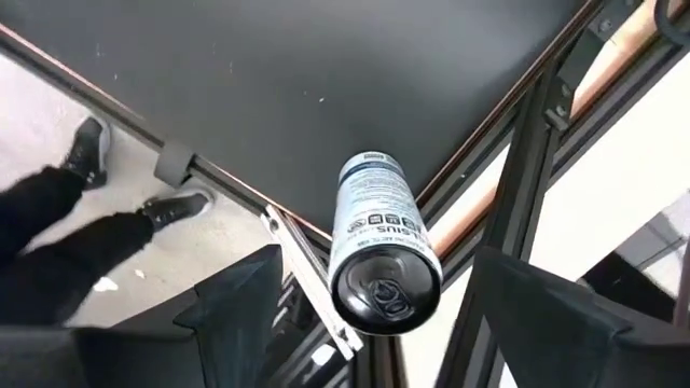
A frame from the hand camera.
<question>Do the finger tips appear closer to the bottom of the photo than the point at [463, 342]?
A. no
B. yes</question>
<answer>A</answer>
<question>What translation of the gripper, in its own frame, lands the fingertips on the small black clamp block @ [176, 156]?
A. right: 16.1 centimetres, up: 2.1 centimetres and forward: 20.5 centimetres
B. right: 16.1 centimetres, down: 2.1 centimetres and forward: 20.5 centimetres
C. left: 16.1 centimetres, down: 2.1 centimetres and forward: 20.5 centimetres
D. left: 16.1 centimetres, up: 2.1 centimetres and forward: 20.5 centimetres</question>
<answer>C</answer>
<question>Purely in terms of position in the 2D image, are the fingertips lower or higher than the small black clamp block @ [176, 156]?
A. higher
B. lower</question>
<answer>B</answer>
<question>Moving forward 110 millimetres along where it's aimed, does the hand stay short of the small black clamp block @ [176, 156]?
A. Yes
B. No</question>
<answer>A</answer>
